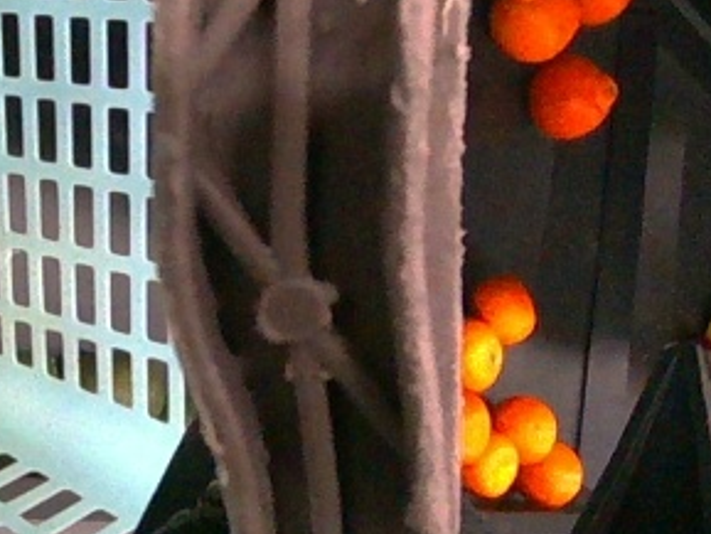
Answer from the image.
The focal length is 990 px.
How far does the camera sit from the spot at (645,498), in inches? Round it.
11 in
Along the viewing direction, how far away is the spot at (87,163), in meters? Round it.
0.30 m
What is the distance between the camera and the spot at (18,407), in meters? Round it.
0.34 m
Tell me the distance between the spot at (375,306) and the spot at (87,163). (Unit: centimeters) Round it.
25 cm
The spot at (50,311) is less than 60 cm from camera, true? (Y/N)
Y
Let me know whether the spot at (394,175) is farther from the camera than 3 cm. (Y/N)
Y
